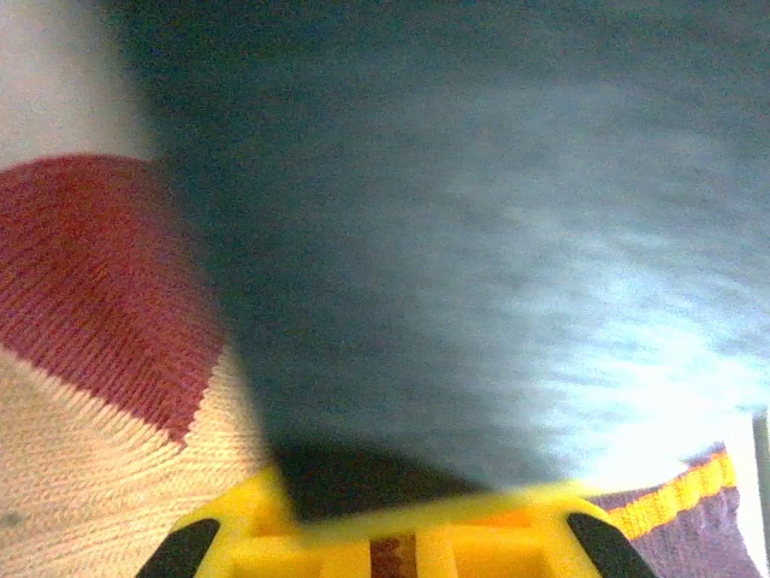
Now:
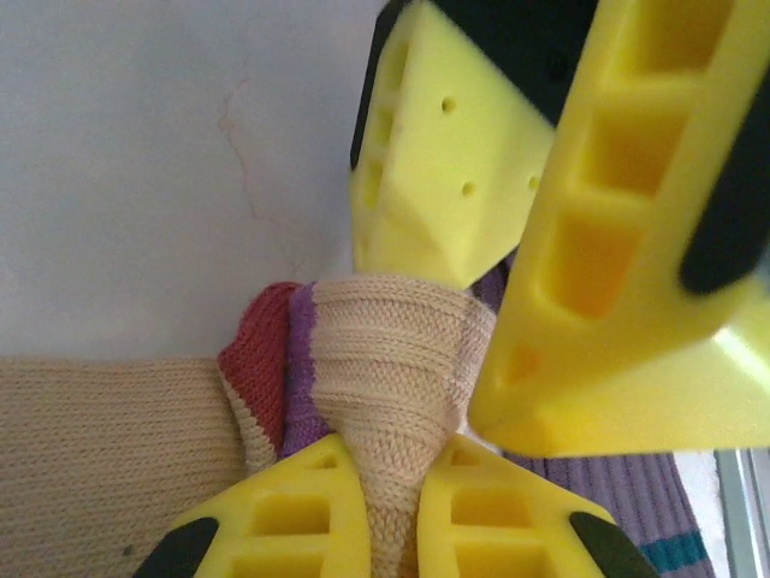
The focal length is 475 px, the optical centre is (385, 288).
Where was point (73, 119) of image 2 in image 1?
out of view
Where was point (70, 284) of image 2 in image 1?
out of view
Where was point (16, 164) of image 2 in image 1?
out of view
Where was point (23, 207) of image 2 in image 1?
out of view
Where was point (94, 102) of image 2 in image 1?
out of view
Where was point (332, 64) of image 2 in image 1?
out of view
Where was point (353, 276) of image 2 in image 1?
moved
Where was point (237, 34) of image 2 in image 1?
out of view
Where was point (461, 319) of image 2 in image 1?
moved
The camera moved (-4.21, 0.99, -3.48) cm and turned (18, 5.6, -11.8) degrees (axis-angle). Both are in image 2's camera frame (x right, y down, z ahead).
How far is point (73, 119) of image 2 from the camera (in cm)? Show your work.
In image 1: out of view, so can't triangulate
Depth ~ 10.4 cm
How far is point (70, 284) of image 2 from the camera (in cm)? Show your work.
In image 1: out of view, so can't triangulate
Depth ~ 9.2 cm
